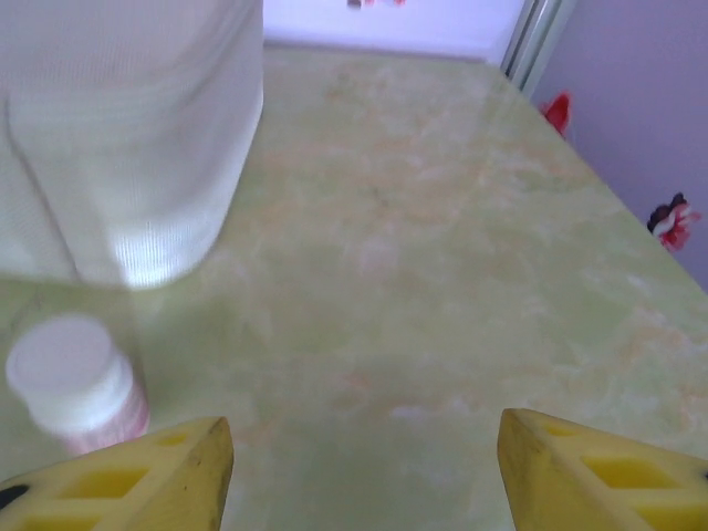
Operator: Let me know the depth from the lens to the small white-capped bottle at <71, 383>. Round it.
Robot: I'd say 4 in.
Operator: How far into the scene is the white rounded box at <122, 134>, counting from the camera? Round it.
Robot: The white rounded box at <122, 134> sits about 6 in away.
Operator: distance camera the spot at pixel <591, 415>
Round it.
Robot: Roughly 7 in from the viewpoint.
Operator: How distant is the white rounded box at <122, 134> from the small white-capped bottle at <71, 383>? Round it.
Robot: Best guess: 3 in.
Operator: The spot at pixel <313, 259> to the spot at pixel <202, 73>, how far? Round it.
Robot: It's about 4 in.
